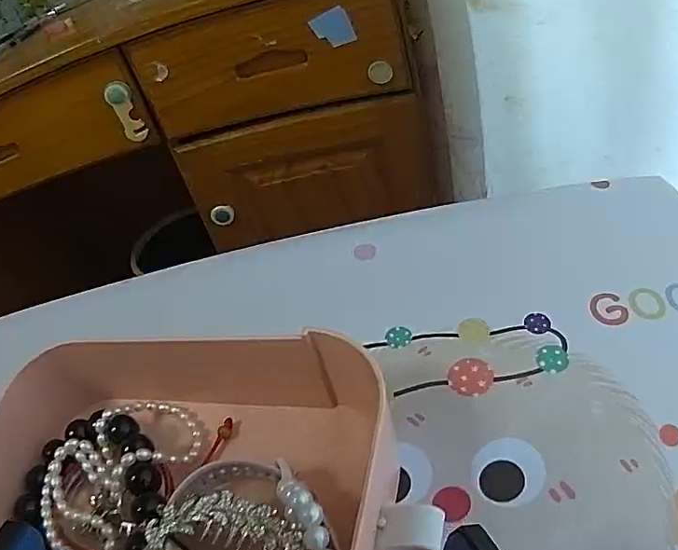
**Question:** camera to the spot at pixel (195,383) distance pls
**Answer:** The spot at pixel (195,383) appears at a camera distance of 24.9 centimeters.

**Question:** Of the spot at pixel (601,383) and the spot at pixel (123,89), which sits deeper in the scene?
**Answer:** When the spot at pixel (601,383) and the spot at pixel (123,89) are compared by camera distance, the farther is the spot at pixel (123,89).

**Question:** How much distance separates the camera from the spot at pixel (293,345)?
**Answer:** Along the camera's viewing axis, the spot at pixel (293,345) is 22.1 centimeters out.

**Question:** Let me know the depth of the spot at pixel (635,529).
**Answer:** The range from the camera to the spot at pixel (635,529) is 18.1 centimeters.

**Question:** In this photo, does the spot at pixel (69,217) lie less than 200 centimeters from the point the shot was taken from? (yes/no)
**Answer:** Yes.

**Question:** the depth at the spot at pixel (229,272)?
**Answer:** Along the camera's viewing axis, the spot at pixel (229,272) is 33.3 centimeters out.

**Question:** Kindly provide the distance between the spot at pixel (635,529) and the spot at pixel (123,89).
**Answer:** Taking depth into account, the spot at pixel (635,529) and the spot at pixel (123,89) are 72.4 centimeters apart.

